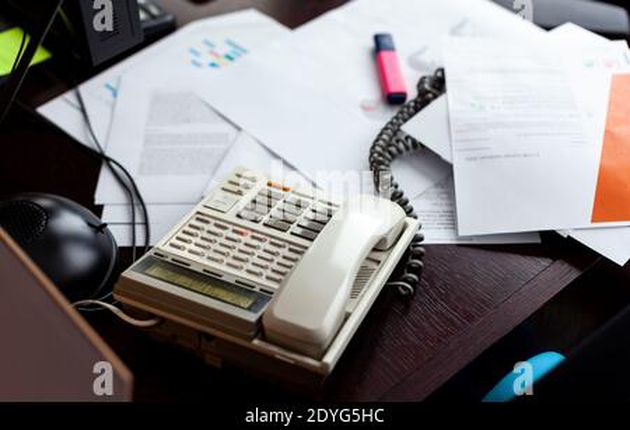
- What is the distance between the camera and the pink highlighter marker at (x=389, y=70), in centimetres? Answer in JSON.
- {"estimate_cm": 124.2}
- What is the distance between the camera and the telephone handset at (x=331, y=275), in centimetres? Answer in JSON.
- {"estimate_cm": 90.1}
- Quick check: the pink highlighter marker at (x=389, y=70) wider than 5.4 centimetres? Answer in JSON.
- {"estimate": false}
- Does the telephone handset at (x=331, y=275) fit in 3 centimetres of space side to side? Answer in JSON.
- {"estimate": false}
